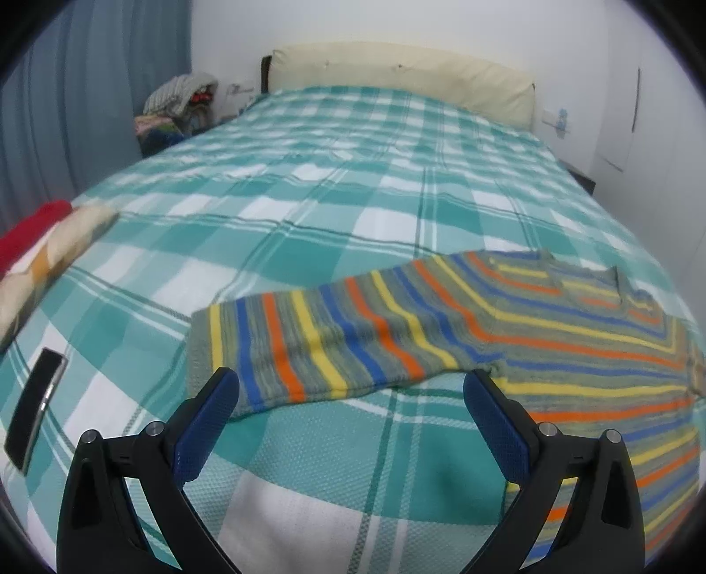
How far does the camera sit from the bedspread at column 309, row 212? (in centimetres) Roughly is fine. 36 cm.
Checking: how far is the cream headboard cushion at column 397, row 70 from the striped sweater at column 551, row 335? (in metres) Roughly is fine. 1.55 m.
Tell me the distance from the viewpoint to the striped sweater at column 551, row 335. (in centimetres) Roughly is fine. 21 cm.
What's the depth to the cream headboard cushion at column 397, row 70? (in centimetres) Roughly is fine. 111 cm.
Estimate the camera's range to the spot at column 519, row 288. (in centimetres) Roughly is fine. 26 cm.
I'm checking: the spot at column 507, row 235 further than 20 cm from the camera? Yes.
